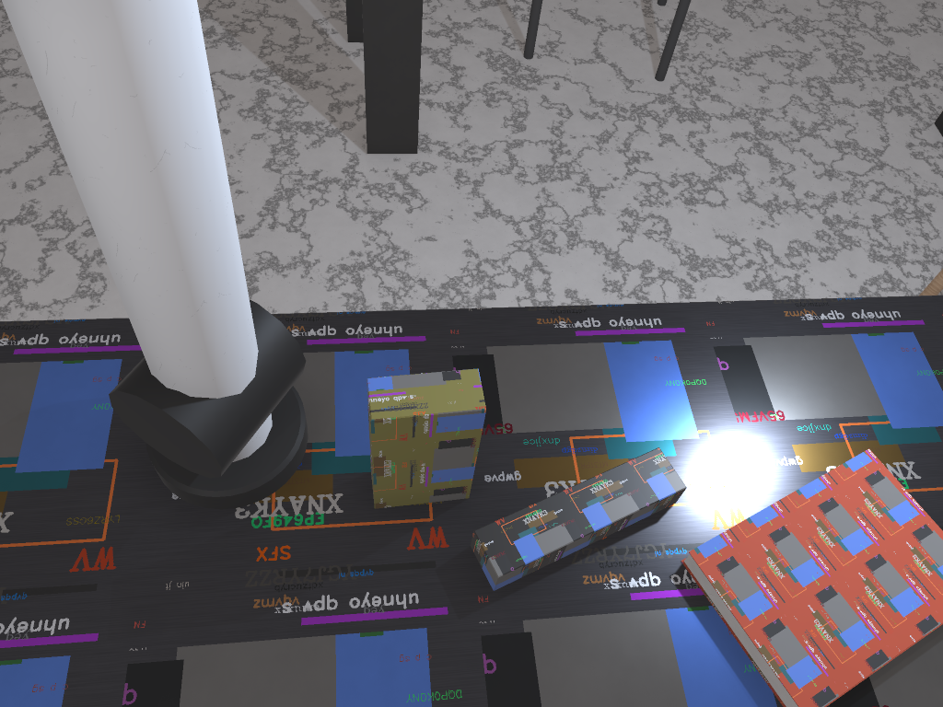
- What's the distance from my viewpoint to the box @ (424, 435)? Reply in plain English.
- From where the picture was taken, the box @ (424, 435) is about 632mm away.
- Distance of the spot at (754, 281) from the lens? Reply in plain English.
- The distance between the lens and the spot at (754, 281) is 1860mm.
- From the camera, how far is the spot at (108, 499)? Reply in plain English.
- The camera is separated from the spot at (108, 499) by 721mm.
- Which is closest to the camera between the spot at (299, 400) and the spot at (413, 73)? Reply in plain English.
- Of the spot at (299, 400) and the spot at (413, 73), the shallower in depth is the spot at (299, 400).
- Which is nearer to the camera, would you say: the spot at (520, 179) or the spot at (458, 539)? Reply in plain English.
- Between the spot at (520, 179) and the spot at (458, 539), the one closer to the camera is the spot at (458, 539).
